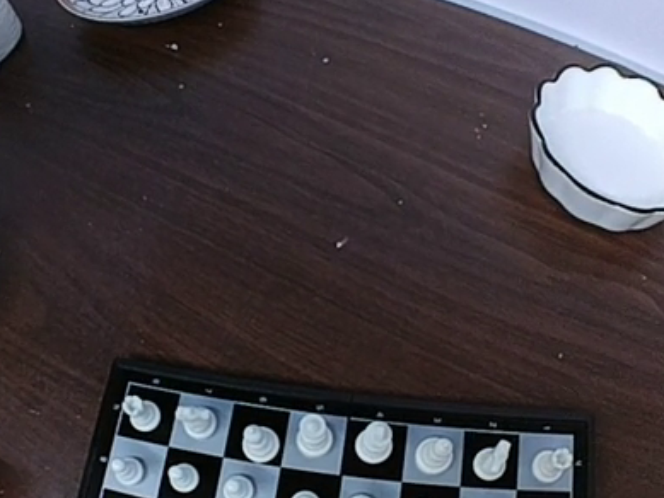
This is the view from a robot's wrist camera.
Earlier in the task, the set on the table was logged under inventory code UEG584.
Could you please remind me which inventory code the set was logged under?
The set was logged under inventory code UEG584.

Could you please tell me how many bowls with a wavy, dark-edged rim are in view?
Just one

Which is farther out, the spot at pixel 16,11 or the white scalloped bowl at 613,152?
spot at pixel 16,11

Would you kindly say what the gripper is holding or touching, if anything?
Nothing that can be seen

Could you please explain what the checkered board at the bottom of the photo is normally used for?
It is normally used for playing chess.

